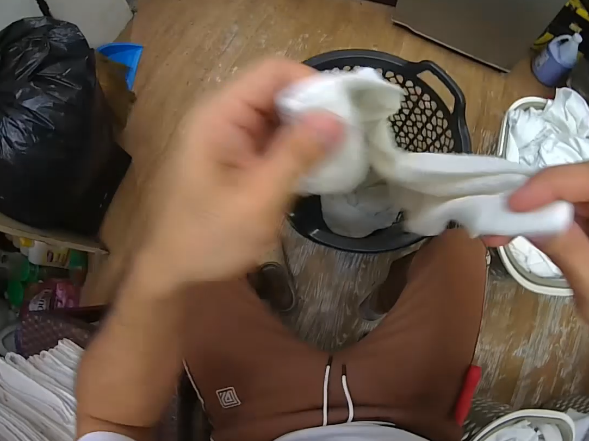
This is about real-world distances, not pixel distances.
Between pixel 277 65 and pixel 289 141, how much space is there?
36 mm

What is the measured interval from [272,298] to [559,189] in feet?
2.495

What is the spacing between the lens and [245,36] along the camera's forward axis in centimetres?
113.0

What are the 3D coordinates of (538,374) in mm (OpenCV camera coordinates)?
(798, 564, 825)

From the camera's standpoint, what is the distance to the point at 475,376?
0.428m

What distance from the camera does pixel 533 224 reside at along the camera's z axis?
112 millimetres

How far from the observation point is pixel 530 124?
55.6cm

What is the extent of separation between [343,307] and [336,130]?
0.849 m

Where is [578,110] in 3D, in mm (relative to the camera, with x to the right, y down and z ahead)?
(665, -258, 542)

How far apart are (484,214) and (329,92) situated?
92 mm

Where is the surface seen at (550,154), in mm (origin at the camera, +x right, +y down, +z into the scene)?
(500, -125, 504)

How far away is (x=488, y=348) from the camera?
87.1cm

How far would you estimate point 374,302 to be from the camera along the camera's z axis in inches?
33.85

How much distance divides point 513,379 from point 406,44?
128.6cm

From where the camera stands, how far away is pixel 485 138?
40.00 inches

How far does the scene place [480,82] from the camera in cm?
104.4

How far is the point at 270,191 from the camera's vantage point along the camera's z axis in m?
0.143
